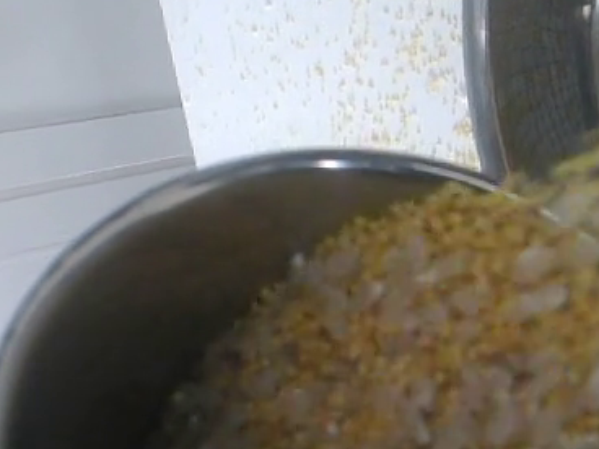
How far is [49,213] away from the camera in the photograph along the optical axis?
84.9 centimetres

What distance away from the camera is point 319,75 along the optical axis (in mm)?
338

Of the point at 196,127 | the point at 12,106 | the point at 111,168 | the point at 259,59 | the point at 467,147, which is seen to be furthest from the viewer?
the point at 111,168

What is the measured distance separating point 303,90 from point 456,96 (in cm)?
9.6

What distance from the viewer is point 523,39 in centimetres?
19.5

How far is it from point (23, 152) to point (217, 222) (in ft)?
2.57

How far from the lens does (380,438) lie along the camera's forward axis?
8.4 centimetres

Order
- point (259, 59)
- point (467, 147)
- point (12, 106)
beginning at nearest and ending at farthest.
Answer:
point (467, 147) → point (259, 59) → point (12, 106)

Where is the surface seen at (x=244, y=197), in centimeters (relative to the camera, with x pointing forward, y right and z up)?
(10.3, -0.7, 0.3)

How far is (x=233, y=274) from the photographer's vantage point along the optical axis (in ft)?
0.35

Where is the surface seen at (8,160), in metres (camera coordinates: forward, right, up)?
(0.825, -0.296, 0.065)

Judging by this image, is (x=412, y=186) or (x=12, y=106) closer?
(x=412, y=186)

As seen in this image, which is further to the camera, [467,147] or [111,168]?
[111,168]

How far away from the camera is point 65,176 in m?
0.86

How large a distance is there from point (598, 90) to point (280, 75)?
0.18 meters

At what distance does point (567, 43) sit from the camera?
201mm

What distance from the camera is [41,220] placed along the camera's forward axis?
84.3cm

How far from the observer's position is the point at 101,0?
88.0 centimetres

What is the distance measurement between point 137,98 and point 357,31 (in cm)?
63.3

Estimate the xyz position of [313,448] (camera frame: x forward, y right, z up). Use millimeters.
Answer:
(86, 1, -24)

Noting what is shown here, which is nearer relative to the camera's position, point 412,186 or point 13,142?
point 412,186

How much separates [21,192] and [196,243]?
2.558ft
